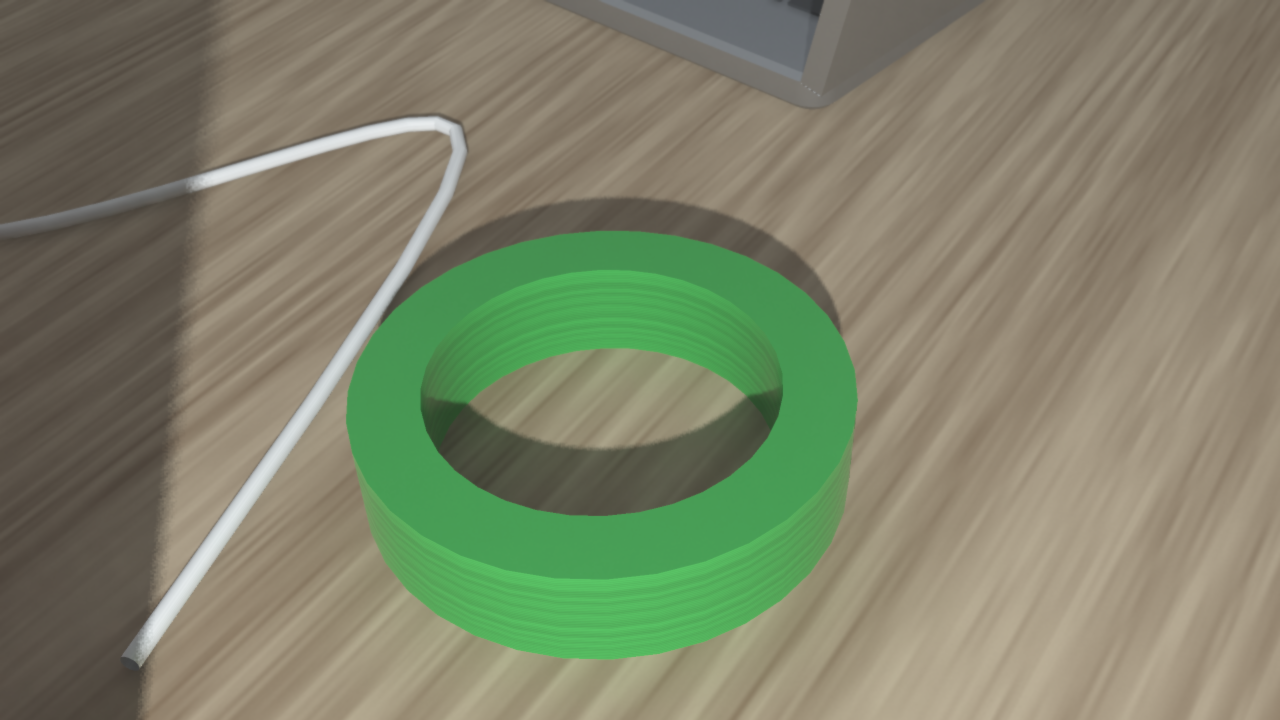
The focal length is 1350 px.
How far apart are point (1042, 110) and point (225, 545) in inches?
10.46

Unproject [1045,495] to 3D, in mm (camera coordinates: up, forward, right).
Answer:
(-29, 288, 87)

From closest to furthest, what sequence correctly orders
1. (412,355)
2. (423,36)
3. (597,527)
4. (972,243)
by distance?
(597,527) → (412,355) → (972,243) → (423,36)

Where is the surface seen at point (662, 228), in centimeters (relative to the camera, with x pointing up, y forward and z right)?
(3.5, 36.4, 0.6)

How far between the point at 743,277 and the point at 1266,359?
12.6cm

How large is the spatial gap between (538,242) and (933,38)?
0.185 m

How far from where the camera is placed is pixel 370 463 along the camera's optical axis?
267 millimetres

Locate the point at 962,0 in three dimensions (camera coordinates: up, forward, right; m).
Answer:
(0.117, 0.438, 0.105)

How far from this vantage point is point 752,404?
311 millimetres

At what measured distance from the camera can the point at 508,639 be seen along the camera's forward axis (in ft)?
0.853

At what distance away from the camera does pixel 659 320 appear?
1.047ft

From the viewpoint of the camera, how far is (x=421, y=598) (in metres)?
0.270

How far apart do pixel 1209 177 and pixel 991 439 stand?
0.129m

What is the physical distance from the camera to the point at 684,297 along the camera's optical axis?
1.021 feet

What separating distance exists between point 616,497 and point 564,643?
0.043m

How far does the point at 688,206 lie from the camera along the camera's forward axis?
371mm

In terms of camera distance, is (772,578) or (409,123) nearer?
(772,578)

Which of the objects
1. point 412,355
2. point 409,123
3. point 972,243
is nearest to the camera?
point 412,355

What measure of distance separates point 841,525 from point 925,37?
0.209m

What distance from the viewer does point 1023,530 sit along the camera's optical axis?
28.1 centimetres

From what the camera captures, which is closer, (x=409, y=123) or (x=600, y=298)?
(x=600, y=298)

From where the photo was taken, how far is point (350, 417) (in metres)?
0.277
